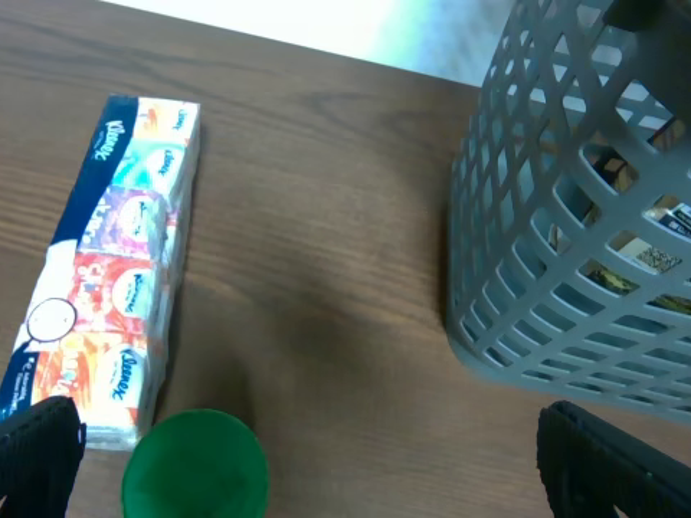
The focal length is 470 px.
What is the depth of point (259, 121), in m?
0.47
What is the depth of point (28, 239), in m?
0.36
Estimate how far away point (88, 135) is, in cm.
42.5
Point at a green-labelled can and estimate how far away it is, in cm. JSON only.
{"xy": [197, 472], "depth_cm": 21.2}
